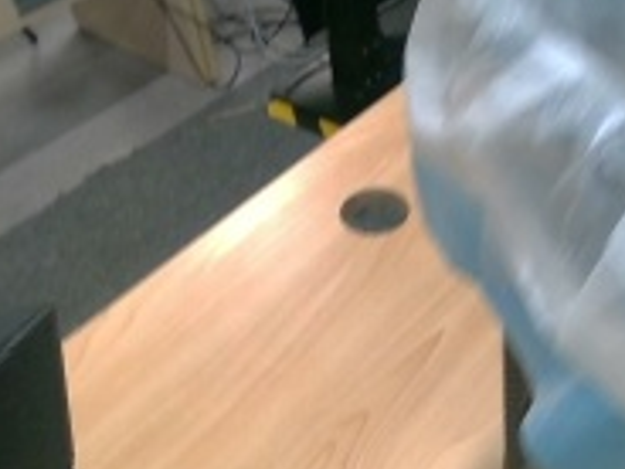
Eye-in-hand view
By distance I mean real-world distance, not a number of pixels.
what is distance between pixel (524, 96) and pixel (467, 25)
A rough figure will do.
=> about 3 centimetres
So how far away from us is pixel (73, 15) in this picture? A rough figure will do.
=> about 217 centimetres
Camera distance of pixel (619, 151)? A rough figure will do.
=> about 13 centimetres
